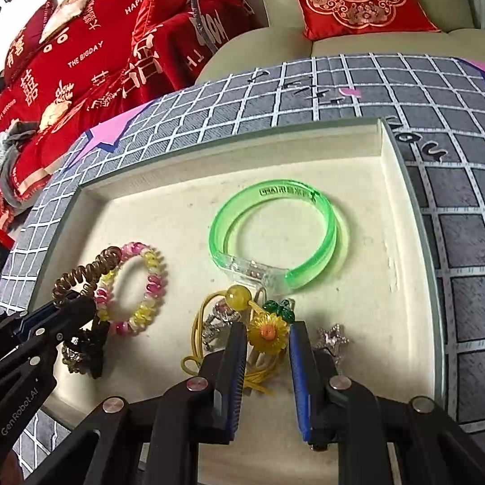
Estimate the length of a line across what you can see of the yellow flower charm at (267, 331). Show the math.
Physical size ~ 1.9 cm
Edges: (265, 353), (270, 313)
Size in the image = sqrt((270 - 265)**2 + (353 - 313)**2) = 40 px
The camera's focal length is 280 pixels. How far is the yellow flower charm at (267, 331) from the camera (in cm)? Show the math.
Distance from the camera = focal length * physical size / size in the image = 280 * 1.9 / 40 = 13.3 cm
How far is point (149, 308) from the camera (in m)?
0.166
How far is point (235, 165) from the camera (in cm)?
20.3
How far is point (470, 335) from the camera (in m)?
0.112
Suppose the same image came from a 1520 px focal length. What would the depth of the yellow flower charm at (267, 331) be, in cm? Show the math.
Distance from the camera = focal length * physical size / size in the image = 1520 * 1.9 / 40 = 72.2 cm
